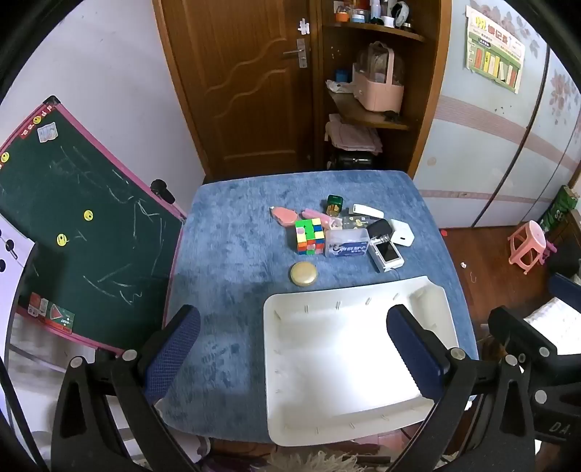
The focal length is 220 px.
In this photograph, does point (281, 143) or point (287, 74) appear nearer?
point (287, 74)

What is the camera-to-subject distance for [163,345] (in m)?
0.075

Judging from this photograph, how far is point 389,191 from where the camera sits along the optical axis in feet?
1.867

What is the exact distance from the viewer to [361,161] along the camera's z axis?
1097 mm

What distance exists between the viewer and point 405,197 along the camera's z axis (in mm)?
553

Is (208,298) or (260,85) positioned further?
(260,85)

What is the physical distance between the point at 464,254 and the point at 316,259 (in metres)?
1.279

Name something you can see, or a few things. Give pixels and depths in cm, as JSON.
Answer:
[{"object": "worktop", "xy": [232, 254], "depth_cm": 48.9}]

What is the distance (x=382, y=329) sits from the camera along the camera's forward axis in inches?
14.67

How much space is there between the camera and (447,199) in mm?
1032

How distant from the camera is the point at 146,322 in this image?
1.588ft

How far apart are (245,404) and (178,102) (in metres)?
1.514

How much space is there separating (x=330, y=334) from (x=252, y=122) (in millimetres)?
1349

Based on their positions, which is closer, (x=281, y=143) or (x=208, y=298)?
(x=208, y=298)

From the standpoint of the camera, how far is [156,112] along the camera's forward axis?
875mm

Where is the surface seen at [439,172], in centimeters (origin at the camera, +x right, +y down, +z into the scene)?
(72.5, -34.5, 87.7)

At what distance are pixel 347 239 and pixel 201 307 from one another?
0.325 m

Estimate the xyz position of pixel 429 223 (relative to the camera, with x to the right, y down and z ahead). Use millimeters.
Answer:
(358, -51, 500)
